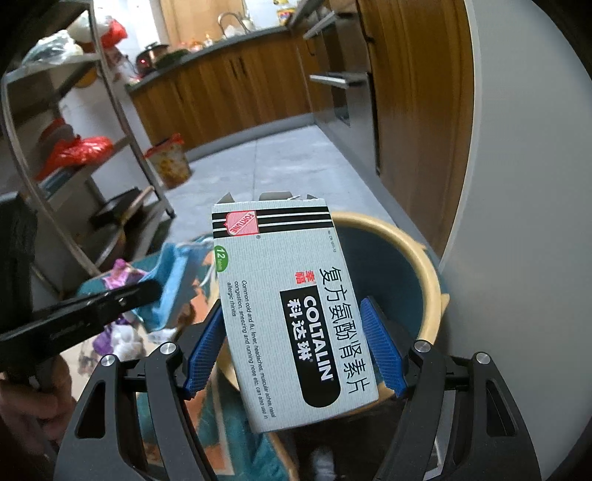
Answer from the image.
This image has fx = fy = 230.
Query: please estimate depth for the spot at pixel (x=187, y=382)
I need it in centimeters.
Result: 6.1 cm.
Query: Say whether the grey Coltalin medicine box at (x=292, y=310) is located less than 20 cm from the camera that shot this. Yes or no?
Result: Yes.
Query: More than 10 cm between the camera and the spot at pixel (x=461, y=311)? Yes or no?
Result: Yes.
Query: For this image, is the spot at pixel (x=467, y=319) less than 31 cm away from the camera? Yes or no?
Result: Yes.
